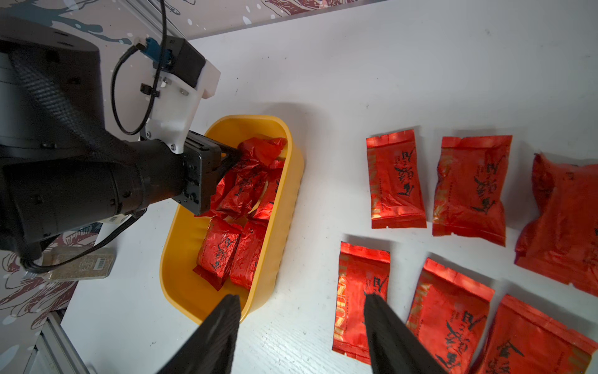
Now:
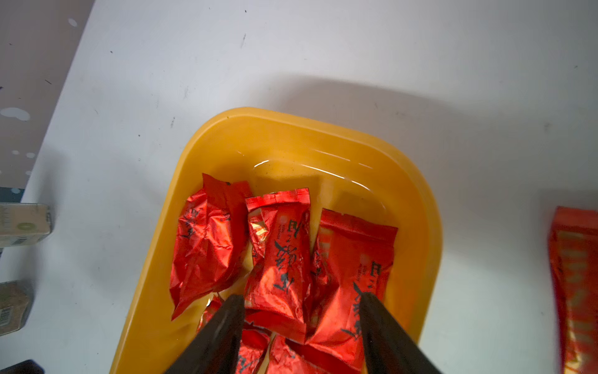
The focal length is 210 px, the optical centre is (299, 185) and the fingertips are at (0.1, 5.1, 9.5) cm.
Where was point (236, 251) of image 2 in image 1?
[230, 181]
